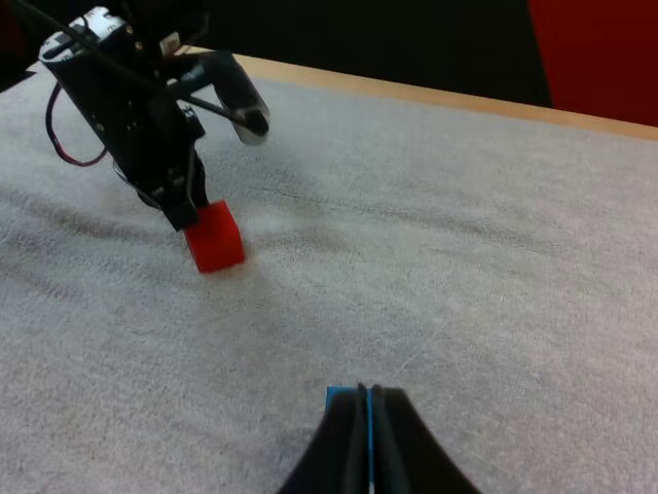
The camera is 35.1cm above the table.
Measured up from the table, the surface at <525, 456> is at 0.0cm.
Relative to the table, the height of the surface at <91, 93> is 17.4cm.
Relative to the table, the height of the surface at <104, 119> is 15.6cm.
